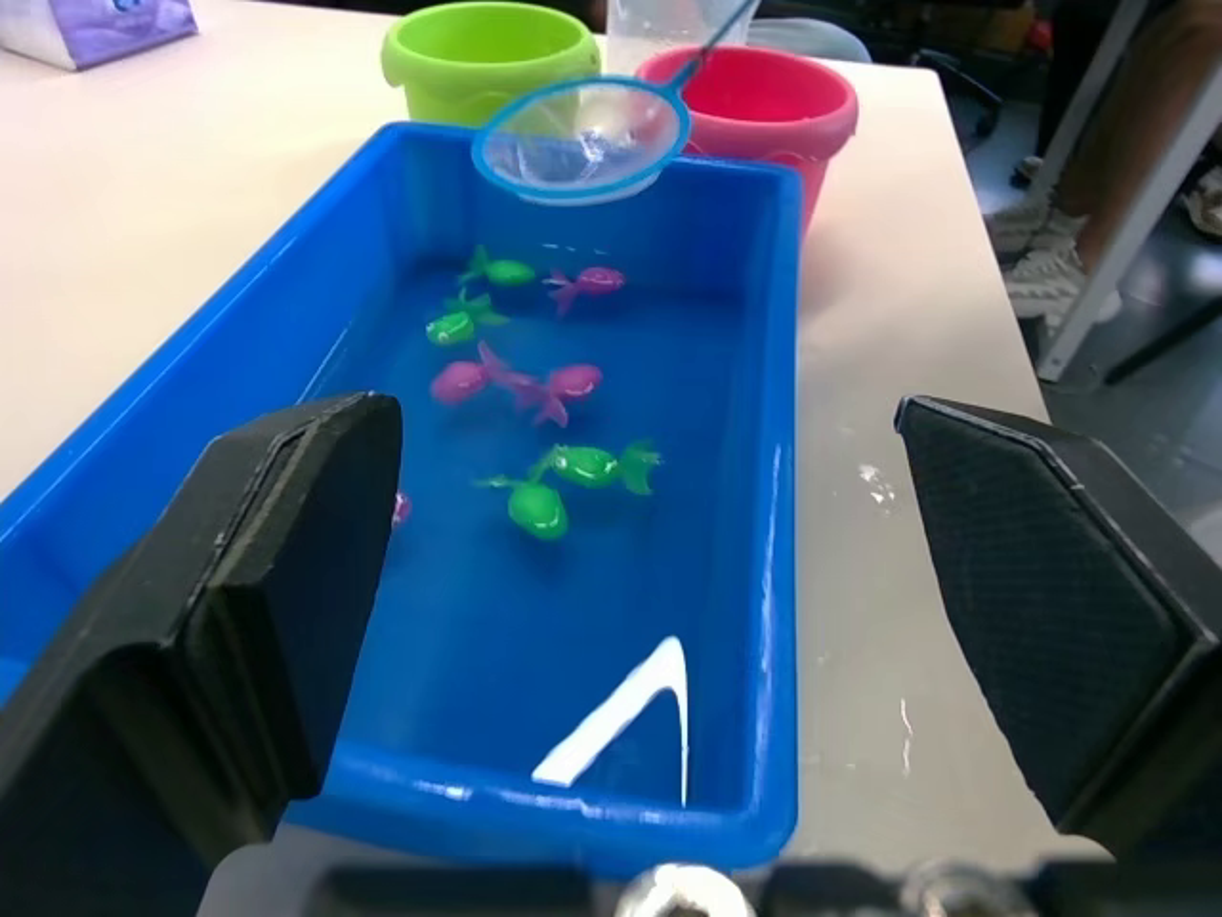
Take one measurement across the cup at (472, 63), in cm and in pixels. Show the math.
Real size ≈ 11.1 cm
Opposite edges: (382, 63), (600, 63)
Apparent size = 600 - 382 = 218 px
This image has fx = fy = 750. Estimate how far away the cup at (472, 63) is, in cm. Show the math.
Depth = focal length · real size / apparent size = 750 · 11.1 / 218 = 38.2 cm
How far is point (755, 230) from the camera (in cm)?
32.7
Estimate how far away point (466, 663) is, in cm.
22.8
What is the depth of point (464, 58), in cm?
43.8
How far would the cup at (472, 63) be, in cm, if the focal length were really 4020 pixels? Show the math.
Depth = focal length · real size / apparent size = 4020 · 11.1 / 218 = 204.7 cm
